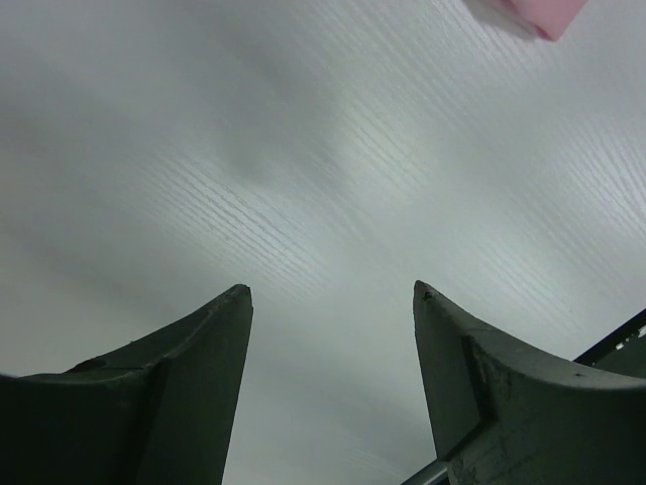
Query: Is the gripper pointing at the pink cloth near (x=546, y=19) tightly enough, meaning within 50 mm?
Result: No
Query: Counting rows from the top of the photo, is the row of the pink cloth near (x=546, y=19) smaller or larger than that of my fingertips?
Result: Smaller
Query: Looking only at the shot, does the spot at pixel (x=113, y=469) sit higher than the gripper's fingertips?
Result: No
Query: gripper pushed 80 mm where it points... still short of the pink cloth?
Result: Yes
